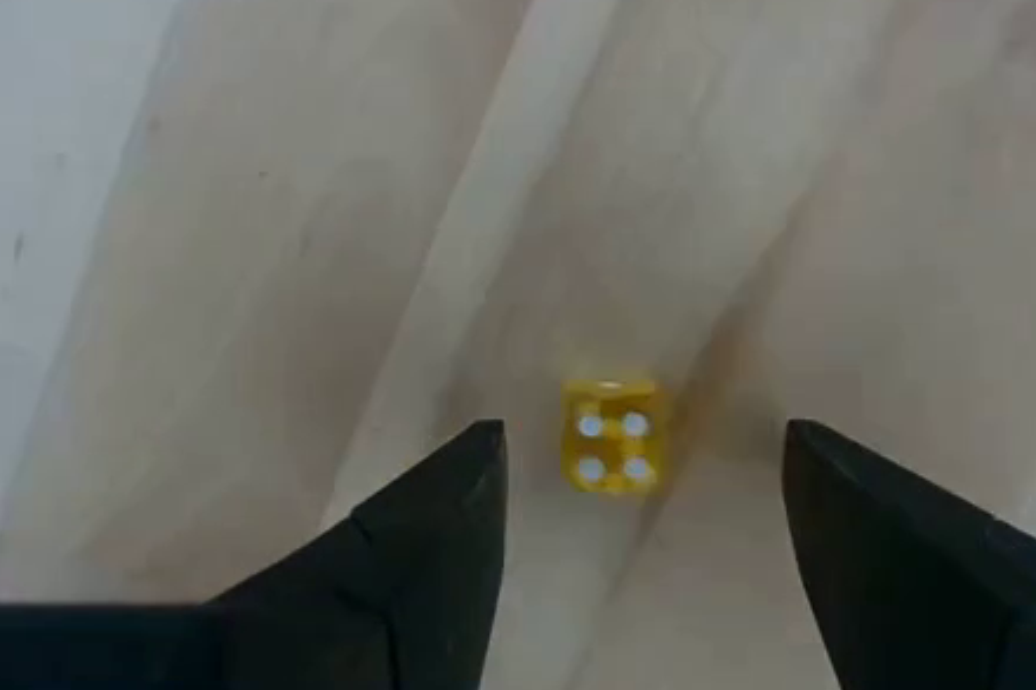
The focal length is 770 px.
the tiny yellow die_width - 15 mm.
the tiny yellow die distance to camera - 109 mm.
